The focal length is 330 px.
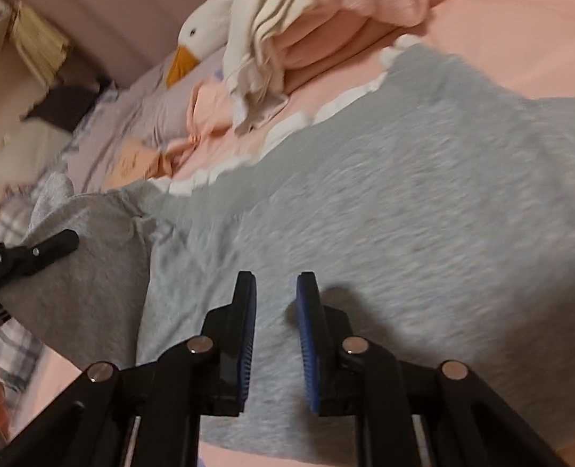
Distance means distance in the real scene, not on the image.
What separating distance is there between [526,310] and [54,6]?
1813 mm

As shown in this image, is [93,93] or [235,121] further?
[93,93]

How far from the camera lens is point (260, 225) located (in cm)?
22.1

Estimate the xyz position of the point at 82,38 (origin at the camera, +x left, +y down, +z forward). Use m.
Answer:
(0.980, -0.906, 1.123)

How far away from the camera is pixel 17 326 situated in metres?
0.575

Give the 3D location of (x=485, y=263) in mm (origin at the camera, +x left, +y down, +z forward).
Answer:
(-81, 14, 117)

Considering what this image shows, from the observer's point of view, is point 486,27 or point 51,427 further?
point 486,27

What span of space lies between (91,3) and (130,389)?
63.05 inches

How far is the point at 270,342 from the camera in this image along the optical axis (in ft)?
0.517

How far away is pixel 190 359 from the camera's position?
0.075 metres

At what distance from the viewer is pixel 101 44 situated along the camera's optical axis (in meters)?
1.160

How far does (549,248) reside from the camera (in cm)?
9.6

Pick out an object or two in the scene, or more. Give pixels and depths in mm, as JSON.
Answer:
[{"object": "grey garment", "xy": [435, 235], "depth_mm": 138}]

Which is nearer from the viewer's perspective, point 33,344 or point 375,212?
point 375,212

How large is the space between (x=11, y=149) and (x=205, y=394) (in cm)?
144.1

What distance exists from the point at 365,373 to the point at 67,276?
23.5 cm

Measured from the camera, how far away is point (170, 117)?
1.783 ft

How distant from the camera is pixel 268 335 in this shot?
6.33 inches
